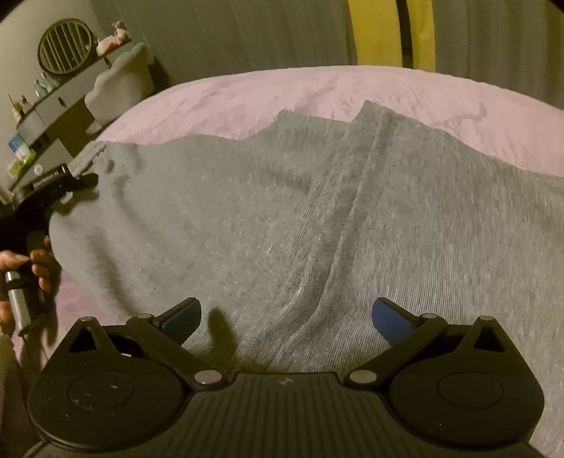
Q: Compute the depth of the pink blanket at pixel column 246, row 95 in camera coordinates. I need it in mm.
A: About 403 mm.
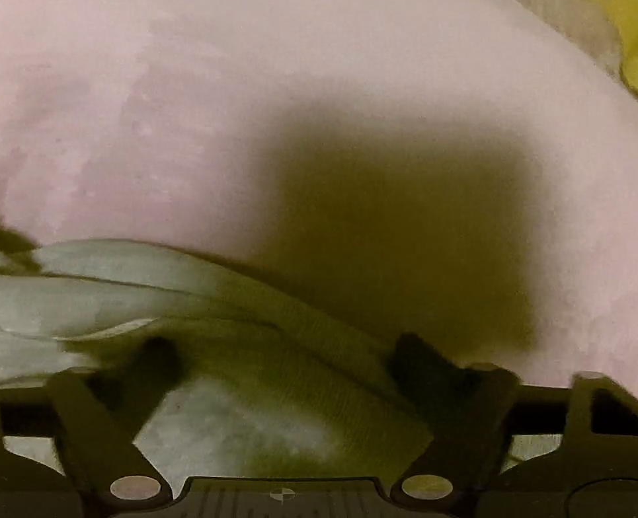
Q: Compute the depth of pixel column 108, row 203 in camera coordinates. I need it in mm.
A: About 167 mm.
